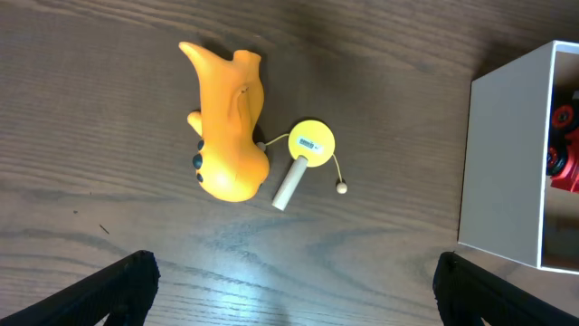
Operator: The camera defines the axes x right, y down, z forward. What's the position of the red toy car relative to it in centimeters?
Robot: (26.4, -3.1, 28.2)
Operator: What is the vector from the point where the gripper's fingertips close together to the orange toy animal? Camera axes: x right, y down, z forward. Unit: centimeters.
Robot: (-5.2, -3.5, 15.7)
